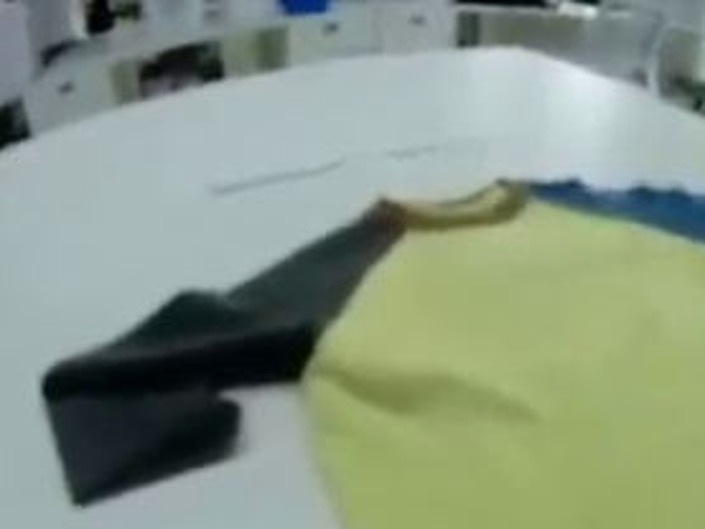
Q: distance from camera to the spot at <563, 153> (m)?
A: 0.551 m
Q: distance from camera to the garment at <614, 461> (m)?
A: 0.211 m
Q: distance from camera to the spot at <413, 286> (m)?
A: 0.335 m
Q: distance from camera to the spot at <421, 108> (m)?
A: 0.717 m
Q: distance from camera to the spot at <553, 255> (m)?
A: 0.355 m
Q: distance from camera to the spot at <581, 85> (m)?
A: 0.859 m
